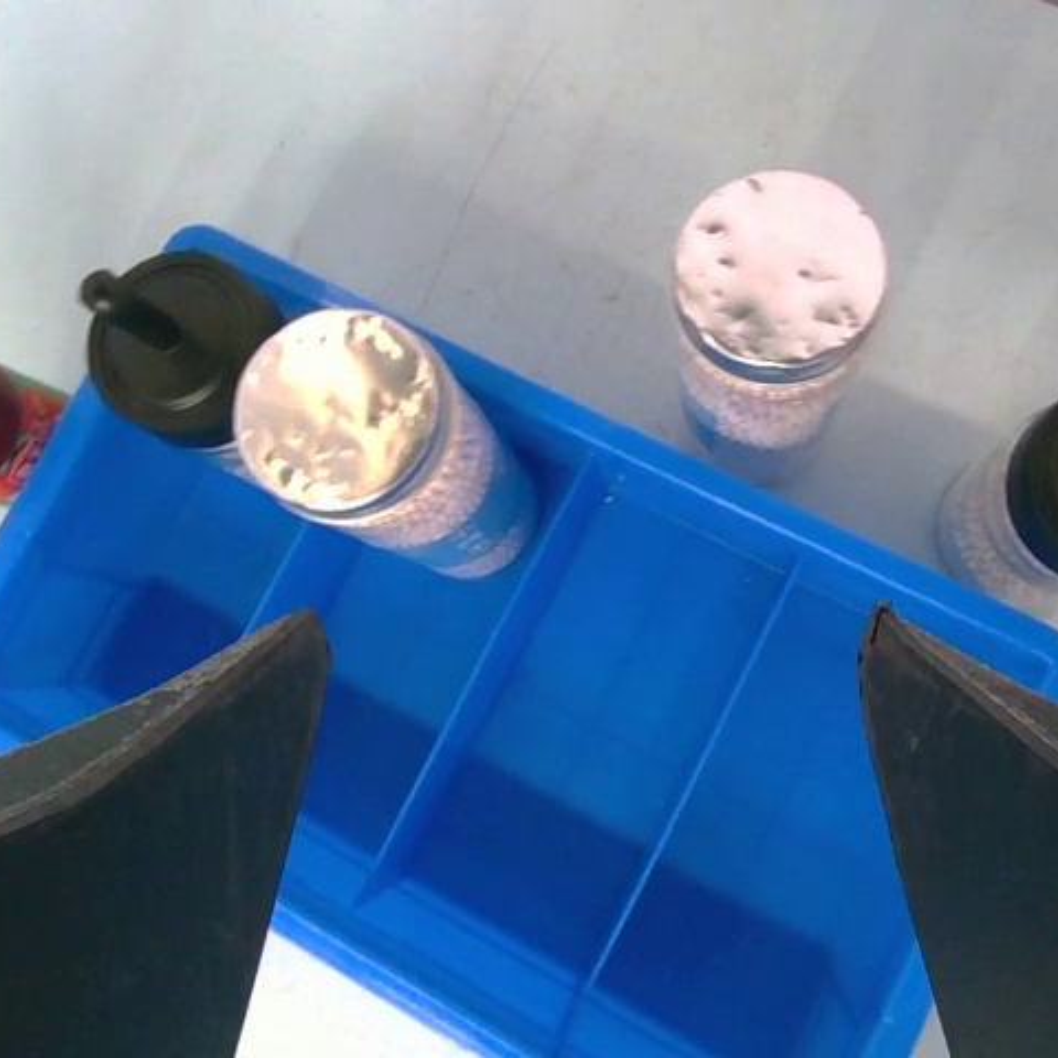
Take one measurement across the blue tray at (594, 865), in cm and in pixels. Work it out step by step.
Real span ≈ 19.3 cm
Edges: (359, 980), (621, 428)
Span in pixels = √((621 − 359)² + (980 − 428)²) = 611 px
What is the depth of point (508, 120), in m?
0.431
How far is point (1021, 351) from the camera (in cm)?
38.9
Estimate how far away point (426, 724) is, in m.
0.387
